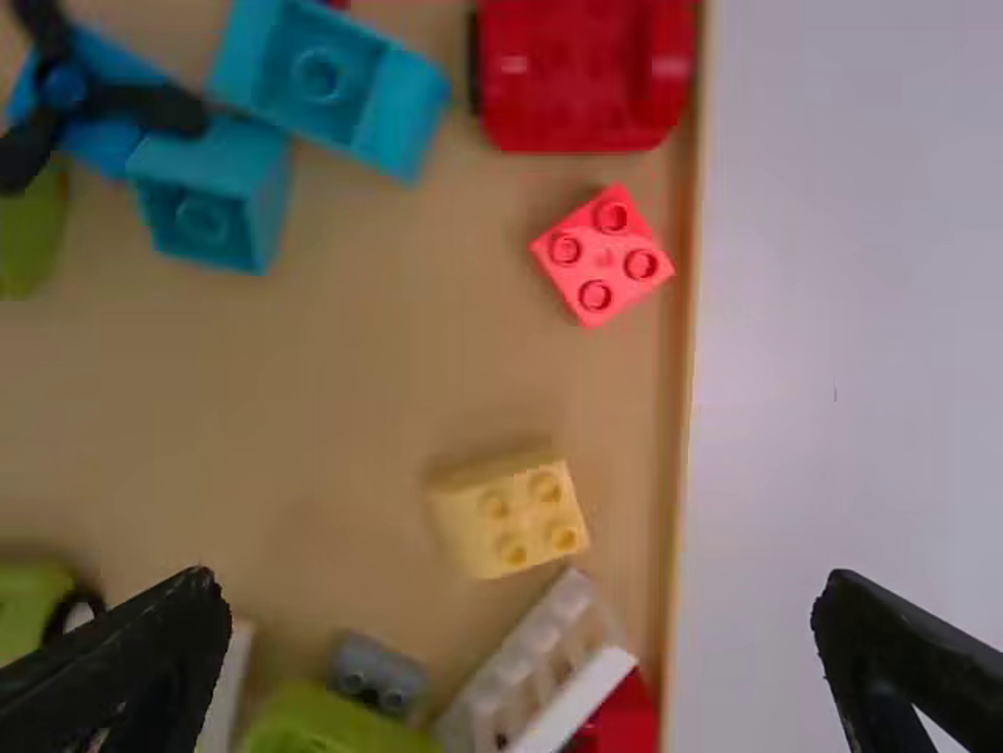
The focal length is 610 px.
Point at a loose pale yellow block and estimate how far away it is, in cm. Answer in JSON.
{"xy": [511, 513], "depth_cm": 19.5}
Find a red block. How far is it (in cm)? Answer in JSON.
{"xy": [605, 254], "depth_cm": 18.1}
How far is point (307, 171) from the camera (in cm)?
18.9
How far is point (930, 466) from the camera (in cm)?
22.5
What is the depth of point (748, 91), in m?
0.193
